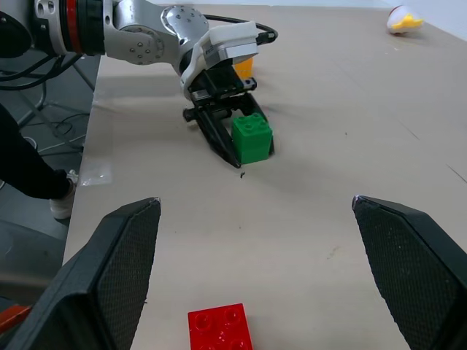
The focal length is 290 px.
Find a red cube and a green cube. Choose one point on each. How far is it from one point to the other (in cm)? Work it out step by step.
Red cube: at (221, 329), depth ≈ 15.4 cm
Green cube: at (252, 138), depth ≈ 28.1 cm
Offset across the image ≈ 12.2 cm
Depth offset = 28.1 - 15.4 = 12.7 cm
Straight-line distance = sqrt(offset across the image^2 + depth offset^2) = sqrt(12.2^2 + 12.7^2) = 17.6 cm
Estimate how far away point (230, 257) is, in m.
0.23
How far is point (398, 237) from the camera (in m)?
0.08
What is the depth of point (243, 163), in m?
0.30
